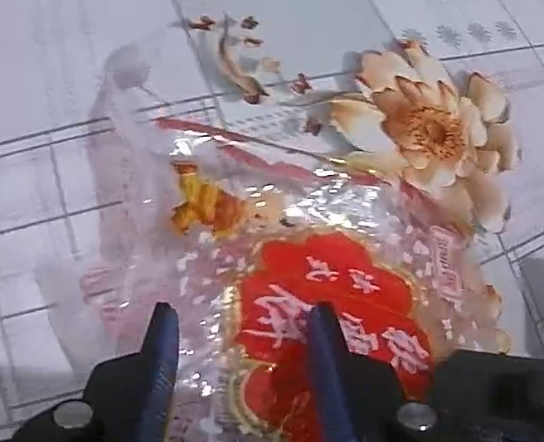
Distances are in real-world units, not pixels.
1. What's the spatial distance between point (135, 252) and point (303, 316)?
approx 62 millimetres
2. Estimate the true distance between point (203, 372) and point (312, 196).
Just about 65 millimetres.
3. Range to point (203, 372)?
I'd estimate 115 millimetres.
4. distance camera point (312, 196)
Around 155 millimetres.
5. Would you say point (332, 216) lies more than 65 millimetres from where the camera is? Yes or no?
yes
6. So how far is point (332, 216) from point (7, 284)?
Close to 108 millimetres.
